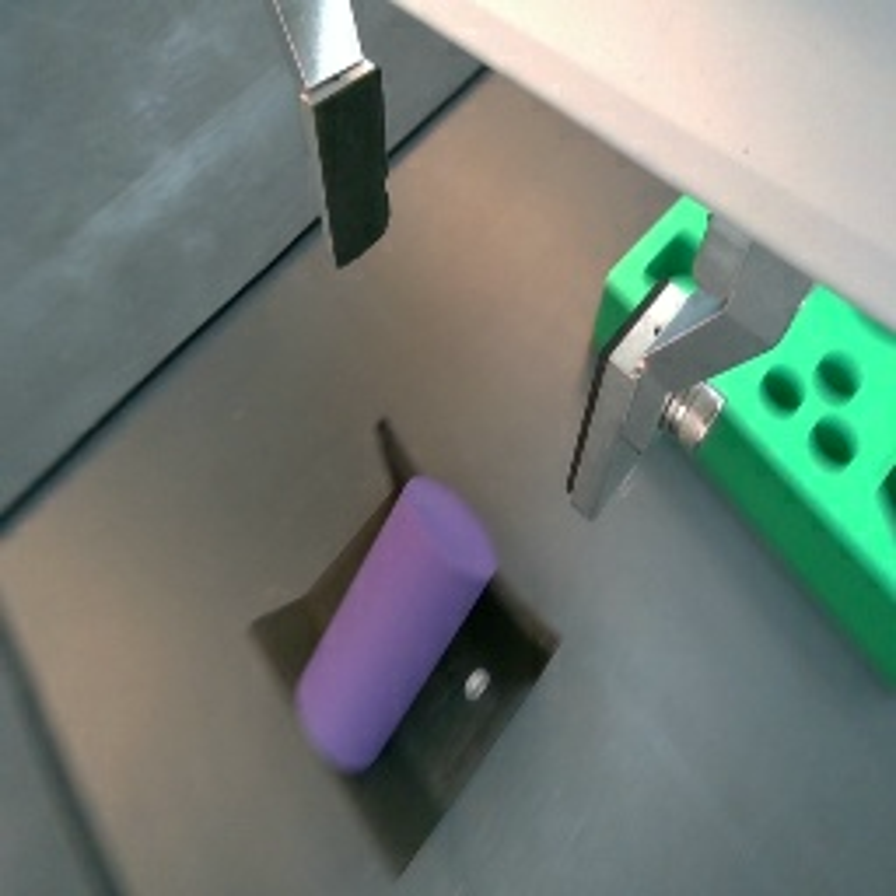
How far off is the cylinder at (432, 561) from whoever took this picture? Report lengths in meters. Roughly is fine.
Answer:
0.23 m from the camera.
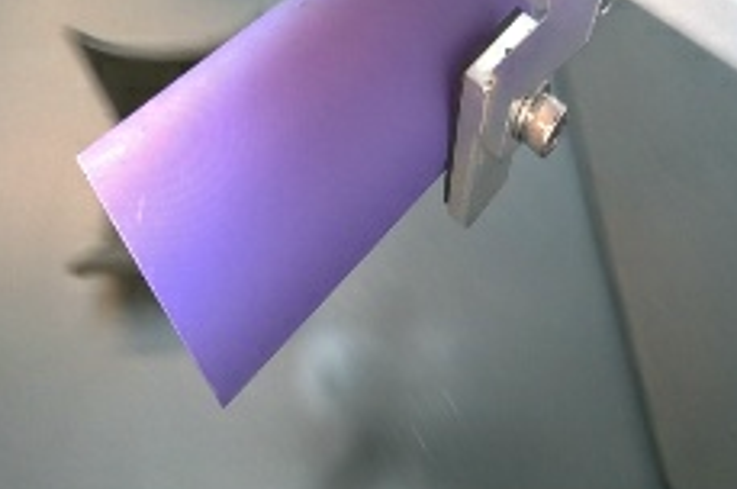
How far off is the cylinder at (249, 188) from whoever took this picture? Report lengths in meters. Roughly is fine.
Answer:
0.10 m from the camera.
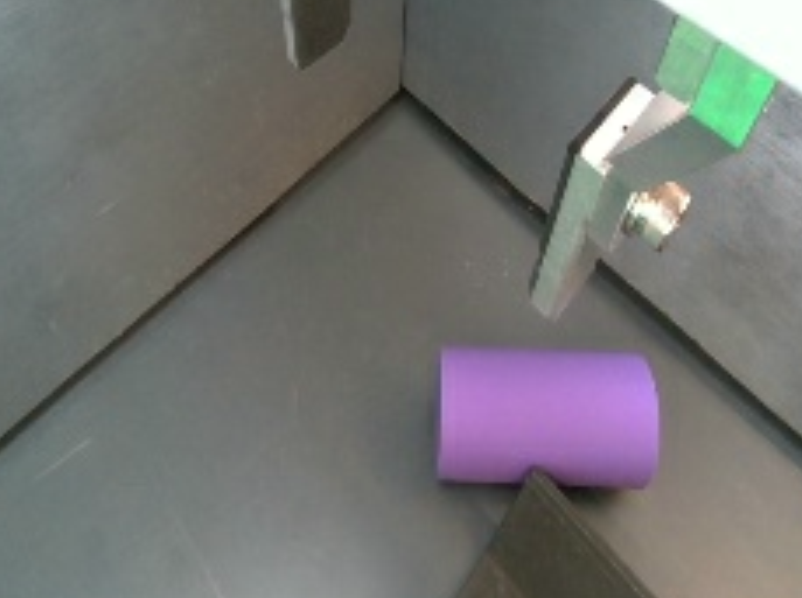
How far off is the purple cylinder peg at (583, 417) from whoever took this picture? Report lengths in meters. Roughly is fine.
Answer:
0.25 m from the camera.
